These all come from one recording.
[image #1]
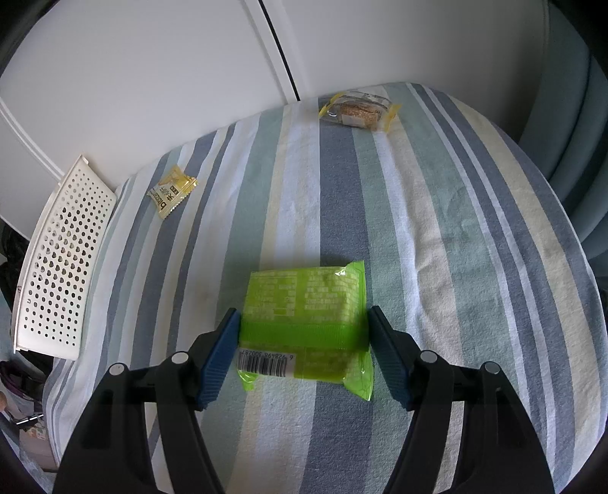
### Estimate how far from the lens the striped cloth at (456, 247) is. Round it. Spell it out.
Five inches

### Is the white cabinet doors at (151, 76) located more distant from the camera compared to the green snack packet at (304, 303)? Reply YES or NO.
YES

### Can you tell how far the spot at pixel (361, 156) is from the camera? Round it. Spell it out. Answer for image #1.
Seven inches

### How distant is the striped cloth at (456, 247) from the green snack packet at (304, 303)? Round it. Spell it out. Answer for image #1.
Four inches

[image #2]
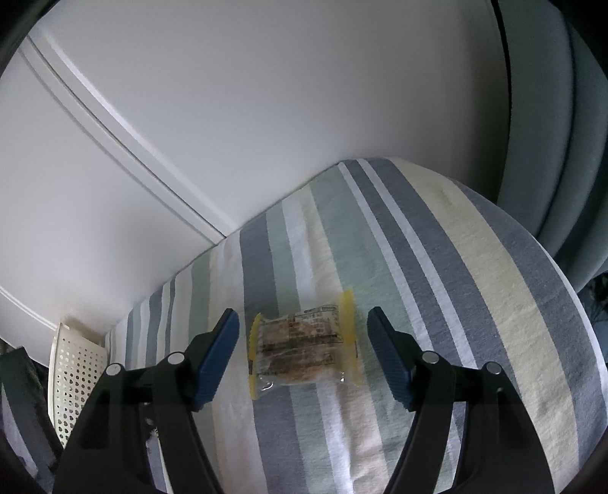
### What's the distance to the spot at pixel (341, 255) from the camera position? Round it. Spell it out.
Six inches

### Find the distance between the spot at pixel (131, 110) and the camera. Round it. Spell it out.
Five inches

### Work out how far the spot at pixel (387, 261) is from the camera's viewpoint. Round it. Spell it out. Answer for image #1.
Five inches

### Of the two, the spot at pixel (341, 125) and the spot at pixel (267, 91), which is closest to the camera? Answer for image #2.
The spot at pixel (267, 91)

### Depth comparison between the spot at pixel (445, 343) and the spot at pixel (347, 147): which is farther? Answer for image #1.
The spot at pixel (347, 147)

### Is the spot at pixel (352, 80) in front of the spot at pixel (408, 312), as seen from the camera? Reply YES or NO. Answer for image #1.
NO

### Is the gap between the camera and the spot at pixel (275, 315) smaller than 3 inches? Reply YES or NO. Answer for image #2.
NO

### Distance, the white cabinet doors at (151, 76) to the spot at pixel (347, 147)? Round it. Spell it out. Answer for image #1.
Ten inches

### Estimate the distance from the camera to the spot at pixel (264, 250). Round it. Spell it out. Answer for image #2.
Eight inches

